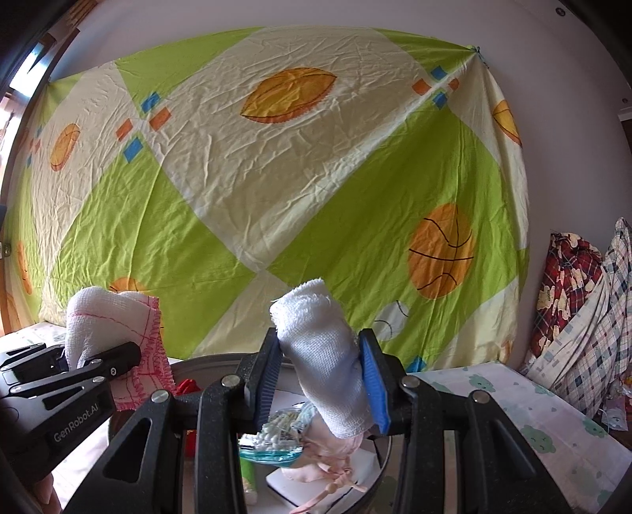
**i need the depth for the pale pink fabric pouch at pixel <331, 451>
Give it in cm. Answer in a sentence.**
The z-distance from the camera to the pale pink fabric pouch at pixel <331, 451> is 16.4 cm.

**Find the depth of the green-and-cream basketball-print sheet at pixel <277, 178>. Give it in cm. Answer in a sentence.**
The camera is separated from the green-and-cream basketball-print sheet at pixel <277, 178> by 33.1 cm.

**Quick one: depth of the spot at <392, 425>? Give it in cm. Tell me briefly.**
The depth of the spot at <392, 425> is 6.1 cm.

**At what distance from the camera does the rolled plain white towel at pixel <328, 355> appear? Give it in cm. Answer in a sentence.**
The distance from the camera to the rolled plain white towel at pixel <328, 355> is 10.4 cm.

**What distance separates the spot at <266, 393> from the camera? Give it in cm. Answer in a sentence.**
As far as I can tell, the spot at <266, 393> is 8.1 cm from the camera.

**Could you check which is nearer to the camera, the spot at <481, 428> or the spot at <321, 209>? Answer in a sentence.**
The spot at <481, 428> and the spot at <321, 209> differ in depth, and the closer of them is the spot at <481, 428>.

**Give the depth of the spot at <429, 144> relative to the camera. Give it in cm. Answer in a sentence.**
The z-distance from the camera to the spot at <429, 144> is 34.9 cm.

